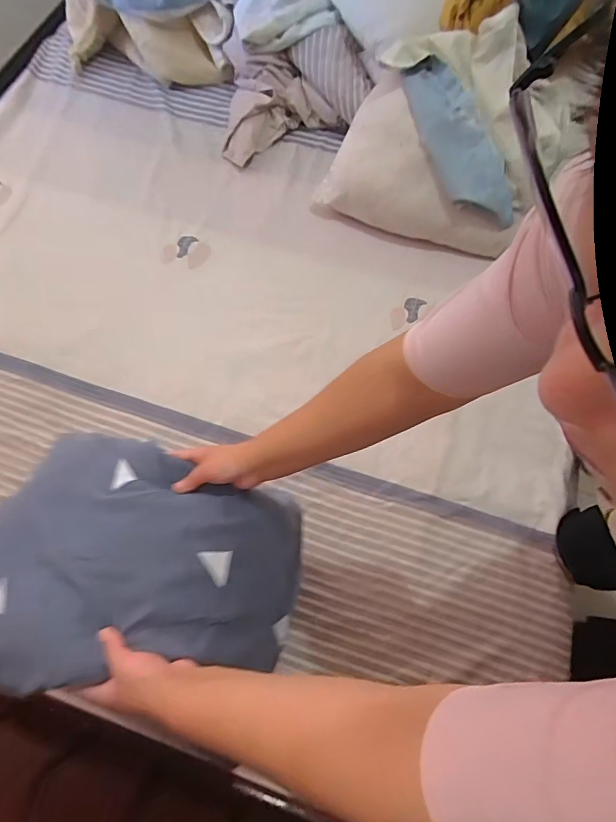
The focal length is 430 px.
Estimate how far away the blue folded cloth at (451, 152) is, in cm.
95.3
